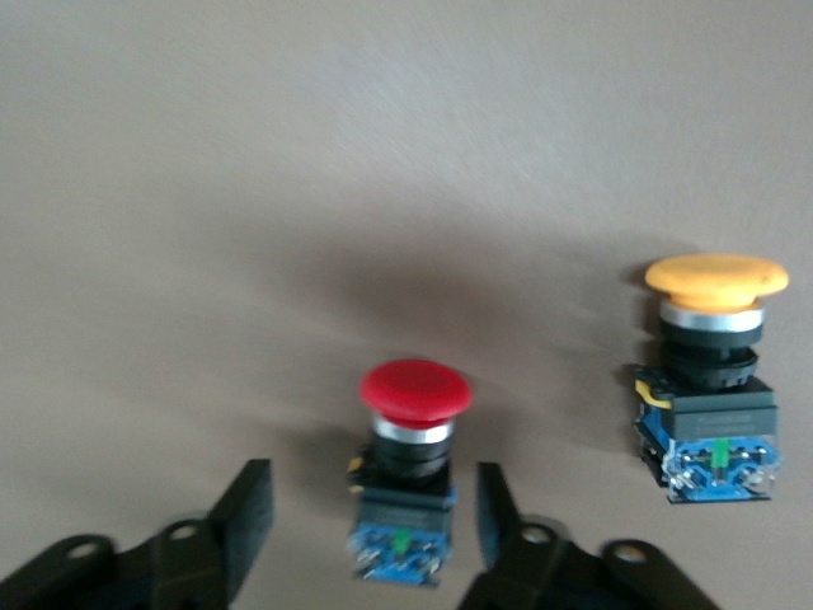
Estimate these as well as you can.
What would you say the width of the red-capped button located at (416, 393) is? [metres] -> 0.039
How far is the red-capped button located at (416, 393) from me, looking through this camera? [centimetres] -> 16.9
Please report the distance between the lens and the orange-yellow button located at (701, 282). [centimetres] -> 15.1
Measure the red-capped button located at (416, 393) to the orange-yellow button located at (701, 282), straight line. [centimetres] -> 9.7
